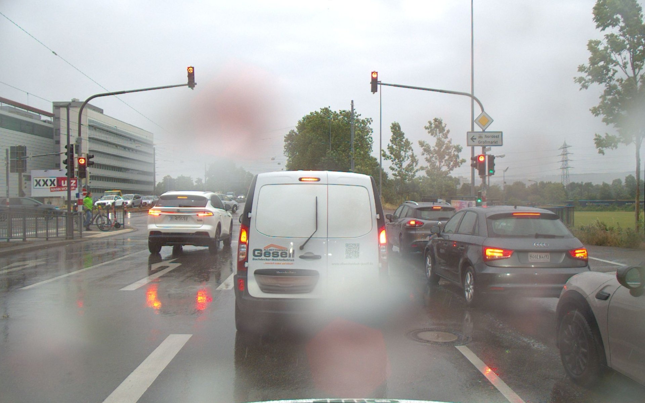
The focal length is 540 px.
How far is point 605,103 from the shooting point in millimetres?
17272

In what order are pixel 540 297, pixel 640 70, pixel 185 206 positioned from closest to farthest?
1. pixel 540 297
2. pixel 185 206
3. pixel 640 70

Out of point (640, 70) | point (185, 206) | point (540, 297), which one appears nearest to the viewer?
point (540, 297)

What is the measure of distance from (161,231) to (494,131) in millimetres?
15055

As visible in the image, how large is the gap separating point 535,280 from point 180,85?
1878cm

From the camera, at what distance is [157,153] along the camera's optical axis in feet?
46.0

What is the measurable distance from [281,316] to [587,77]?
1576cm

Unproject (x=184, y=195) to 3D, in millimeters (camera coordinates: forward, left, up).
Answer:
(14483, 3815, 68)

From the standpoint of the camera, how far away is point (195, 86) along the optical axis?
2260 cm

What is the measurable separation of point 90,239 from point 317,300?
51.7 ft

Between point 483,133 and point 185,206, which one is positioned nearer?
point 185,206

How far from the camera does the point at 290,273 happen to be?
5715 millimetres

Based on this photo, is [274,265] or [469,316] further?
[469,316]

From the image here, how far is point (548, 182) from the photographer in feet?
73.9

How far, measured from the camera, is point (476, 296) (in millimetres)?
7792

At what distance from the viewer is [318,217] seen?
5.77m

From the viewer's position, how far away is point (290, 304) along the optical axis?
223 inches

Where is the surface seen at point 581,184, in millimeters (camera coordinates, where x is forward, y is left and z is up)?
(22056, -10303, 544)

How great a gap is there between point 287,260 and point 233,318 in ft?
2.58

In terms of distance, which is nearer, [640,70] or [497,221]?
[497,221]

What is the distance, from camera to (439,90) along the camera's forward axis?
2320 centimetres

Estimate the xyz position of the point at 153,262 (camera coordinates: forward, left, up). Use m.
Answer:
(14.14, 4.54, -1.59)

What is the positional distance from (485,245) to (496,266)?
0.31 meters
